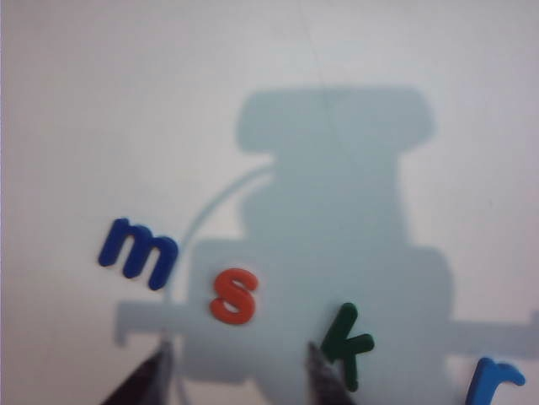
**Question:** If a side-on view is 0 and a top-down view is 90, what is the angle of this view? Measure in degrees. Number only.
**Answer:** 82

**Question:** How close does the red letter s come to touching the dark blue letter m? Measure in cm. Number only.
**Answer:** 2

